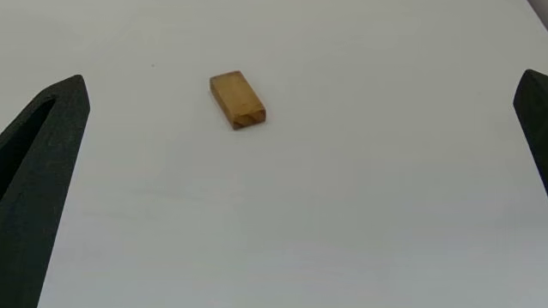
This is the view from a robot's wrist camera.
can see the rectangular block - Yes
